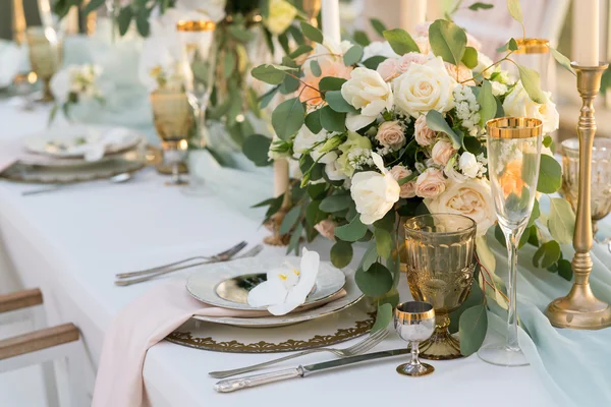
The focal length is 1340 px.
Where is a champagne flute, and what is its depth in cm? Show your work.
Position in the image: (512, 209)
Edge pixels: (506, 365), (516, 117)
Size in pixels = √((516 − 506)² + (365 − 117)²) = 248 px
Real size ≈ 26.5 cm
Depth = focal length × real size ÷ size in pixels = 1340 × 26.5 ÷ 248 = 143.2 cm
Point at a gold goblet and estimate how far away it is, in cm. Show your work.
Position in the image: (440, 273)
Edge pixels: (440, 214), (442, 359)
Size in pixels = √((442 − 440)² + (359 − 214)²) = 145 px
Real size ≈ 16.2 cm
Depth = focal length × real size ÷ size in pixels = 1340 × 16.2 ÷ 145 = 149.7 cm
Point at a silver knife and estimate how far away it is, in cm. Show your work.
Position in the image: (299, 370)
Edge pixels: (214, 389), (409, 350)
Size in pixels = √((409 − 214)² + (389 − 350)²) = 199 px
Real size ≈ 21.6 cm
Depth = focal length × real size ÷ size in pixels = 1340 × 21.6 ÷ 199 = 145.4 cm
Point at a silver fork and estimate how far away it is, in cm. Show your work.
Position in the image: (336, 351)
Edge pixels: (208, 373), (387, 335)
Size in pixels = √((387 − 208)² + (373 − 335)²) = 183 px
Real size ≈ 20.9 cm
Depth = focal length × real size ÷ size in pixels = 1340 × 20.9 ÷ 183 = 153.0 cm
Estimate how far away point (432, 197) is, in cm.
157.9
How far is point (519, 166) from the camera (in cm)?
141.4
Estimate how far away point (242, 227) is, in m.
2.068
